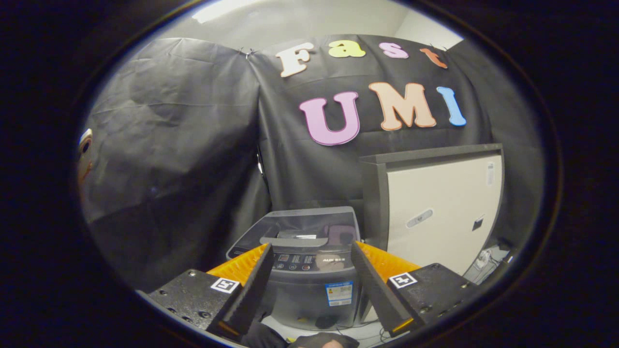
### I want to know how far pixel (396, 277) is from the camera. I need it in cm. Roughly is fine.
It's about 7 centimeters away.

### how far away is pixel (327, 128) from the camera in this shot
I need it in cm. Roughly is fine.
I'd say 39 centimeters.

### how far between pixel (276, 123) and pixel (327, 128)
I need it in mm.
141 millimeters

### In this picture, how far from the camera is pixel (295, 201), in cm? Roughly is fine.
Depth: 42 centimeters.

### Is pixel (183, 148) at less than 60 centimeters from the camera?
Yes

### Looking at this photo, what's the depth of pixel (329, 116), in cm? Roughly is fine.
Looks like 38 centimeters.

